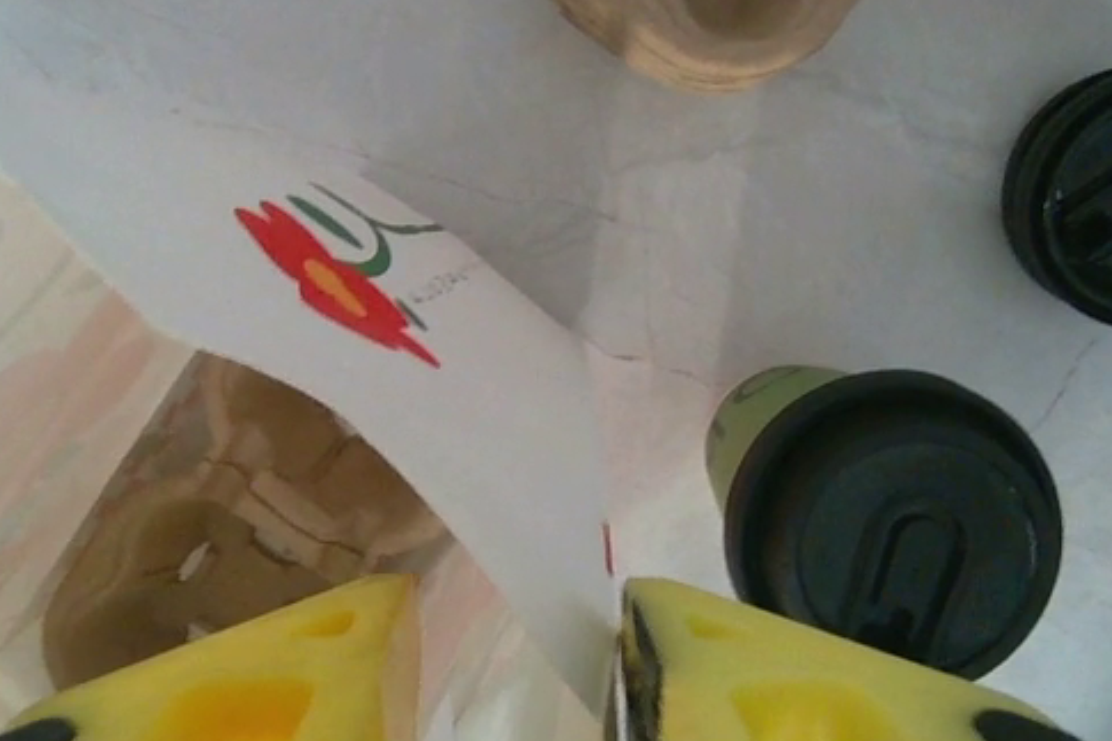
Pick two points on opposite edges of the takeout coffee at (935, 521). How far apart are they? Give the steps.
Actual size ≈ 8.4 cm
Opposite edges: (743, 457), (1060, 563)
Size in pixels = √((1060 - 743)² + (563 - 457)²) = 334 px
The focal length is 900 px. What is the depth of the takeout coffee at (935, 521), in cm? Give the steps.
Depth = focal length × actual size / size in pixels = 900 × 8.4 / 334 = 22.6 cm
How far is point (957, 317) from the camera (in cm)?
34.5
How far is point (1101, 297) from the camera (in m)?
0.310
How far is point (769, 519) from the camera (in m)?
0.237
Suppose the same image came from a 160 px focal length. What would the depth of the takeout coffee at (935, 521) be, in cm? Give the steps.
Depth = focal length × actual size / size in pixels = 160 × 8.4 / 334 = 4.0 cm
